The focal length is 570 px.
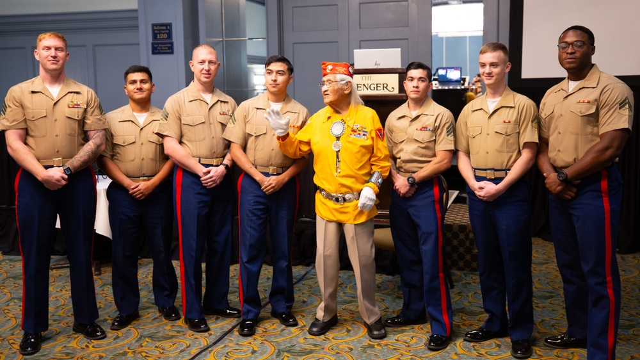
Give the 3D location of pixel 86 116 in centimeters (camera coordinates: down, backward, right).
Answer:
(-36, -327, -134)

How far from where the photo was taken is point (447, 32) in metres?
14.3

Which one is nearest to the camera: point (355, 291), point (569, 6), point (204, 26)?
point (355, 291)

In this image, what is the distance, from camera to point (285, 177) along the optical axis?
3416 millimetres

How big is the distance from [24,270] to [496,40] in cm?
507

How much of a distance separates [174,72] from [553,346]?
5.19 metres

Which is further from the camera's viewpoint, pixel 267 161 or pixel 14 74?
pixel 14 74

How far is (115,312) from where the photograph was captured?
384cm

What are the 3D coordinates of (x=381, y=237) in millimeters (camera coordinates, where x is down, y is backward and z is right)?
(411, -4102, 443)

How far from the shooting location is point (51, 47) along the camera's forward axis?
3.08 m

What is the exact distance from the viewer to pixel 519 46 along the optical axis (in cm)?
595

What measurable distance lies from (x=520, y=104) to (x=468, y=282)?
6.12 feet

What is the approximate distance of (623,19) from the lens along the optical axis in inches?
217

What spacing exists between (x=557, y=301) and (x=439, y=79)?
25.0 feet

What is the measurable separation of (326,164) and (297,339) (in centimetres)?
104

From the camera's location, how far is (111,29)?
769cm

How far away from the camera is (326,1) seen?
6879 millimetres

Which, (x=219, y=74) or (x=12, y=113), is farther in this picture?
(x=219, y=74)

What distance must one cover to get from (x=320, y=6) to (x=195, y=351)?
485cm

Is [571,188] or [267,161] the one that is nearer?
[571,188]

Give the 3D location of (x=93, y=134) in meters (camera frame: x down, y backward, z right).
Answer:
(-0.26, -3.30, -1.31)

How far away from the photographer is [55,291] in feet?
14.2

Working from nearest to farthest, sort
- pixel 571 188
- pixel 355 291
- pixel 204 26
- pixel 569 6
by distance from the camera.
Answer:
pixel 571 188 < pixel 355 291 < pixel 569 6 < pixel 204 26
